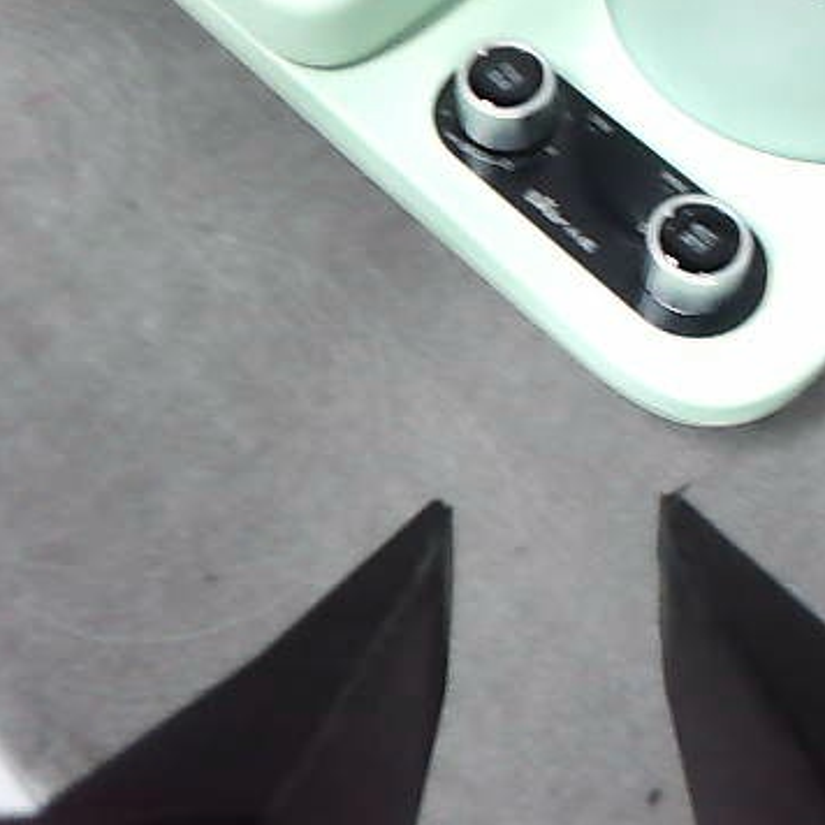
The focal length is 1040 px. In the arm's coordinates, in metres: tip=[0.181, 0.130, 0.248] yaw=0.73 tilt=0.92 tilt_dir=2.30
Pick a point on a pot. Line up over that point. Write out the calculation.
Pot: pixel (802, 42)
Where the gripper would land: (543, 779)
Error right in the image: about 0.073 m
Error up in the image: about 0.185 m
Image right, in the arm's axes = (cos(yaw), sin(yaw)) = (cos(0.73), sin(0.73)) = (0.745, 0.667)
Image up, in the arm's axes = (-sin(yaw), cos(yaw)) = (-0.667, 0.745)
Move = error right * image right + error up * image up = 0.073 * (0.745, 0.667) + 0.185 * (-0.667, 0.745) = (-0.069, 0.187) m
Goal = tip + move = (0.181, 0.130) + (-0.069, 0.187) = (0.112, 0.317) m
Length of the move = sqrt((-0.069)^2 + 0.187^2) = 0.199 m
Lined up to begin with (within 0.02 m)? 0.199 >= 0.02, so no
